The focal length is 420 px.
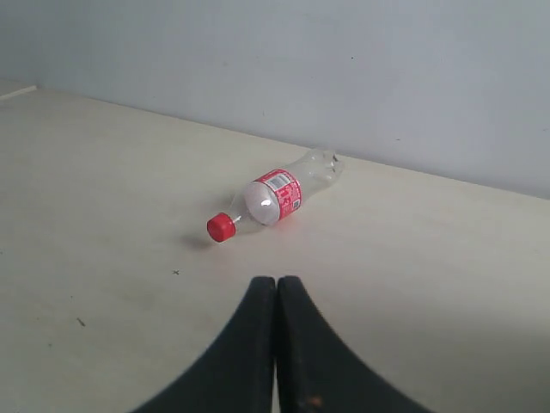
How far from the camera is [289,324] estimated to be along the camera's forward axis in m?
0.091

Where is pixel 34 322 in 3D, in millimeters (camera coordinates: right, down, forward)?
(-232, 128, 415)

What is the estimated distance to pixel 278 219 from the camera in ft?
1.788

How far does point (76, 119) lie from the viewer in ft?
2.766

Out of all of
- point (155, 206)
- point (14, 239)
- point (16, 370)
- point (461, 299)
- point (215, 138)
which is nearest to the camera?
point (16, 370)

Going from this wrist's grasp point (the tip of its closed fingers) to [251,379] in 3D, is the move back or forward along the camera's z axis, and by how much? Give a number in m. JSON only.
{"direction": "back", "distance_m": 0.050}

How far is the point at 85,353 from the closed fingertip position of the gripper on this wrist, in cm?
33.8

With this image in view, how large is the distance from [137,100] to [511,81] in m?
0.700

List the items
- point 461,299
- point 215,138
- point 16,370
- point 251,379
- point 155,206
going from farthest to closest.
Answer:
point 215,138, point 155,206, point 461,299, point 16,370, point 251,379

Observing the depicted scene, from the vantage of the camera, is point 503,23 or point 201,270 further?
point 503,23

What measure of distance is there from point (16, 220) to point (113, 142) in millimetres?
248

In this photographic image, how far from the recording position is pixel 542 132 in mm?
618

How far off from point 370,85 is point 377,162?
0.452 feet

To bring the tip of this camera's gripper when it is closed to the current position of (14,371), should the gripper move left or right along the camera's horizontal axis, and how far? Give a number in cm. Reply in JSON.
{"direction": "left", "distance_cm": 22.6}

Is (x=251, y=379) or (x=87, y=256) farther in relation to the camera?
(x=87, y=256)

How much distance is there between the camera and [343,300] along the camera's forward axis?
1.483 ft

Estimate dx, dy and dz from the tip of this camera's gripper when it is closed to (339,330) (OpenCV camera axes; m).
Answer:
(0.063, 0.105, 0.298)

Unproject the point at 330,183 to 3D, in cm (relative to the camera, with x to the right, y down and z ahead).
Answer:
(8.8, -1.0, 65.1)

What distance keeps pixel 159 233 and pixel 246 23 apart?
1.292ft

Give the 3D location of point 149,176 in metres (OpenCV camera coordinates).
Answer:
(-0.193, -0.021, 0.663)

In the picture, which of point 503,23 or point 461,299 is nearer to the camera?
point 461,299

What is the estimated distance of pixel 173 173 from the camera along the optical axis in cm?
67.4

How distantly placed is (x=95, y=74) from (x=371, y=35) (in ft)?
1.964

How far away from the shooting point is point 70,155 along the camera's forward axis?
28.09 inches

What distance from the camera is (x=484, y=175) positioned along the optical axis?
26.94 inches

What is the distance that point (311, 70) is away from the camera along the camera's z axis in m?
0.715

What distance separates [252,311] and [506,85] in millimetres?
636
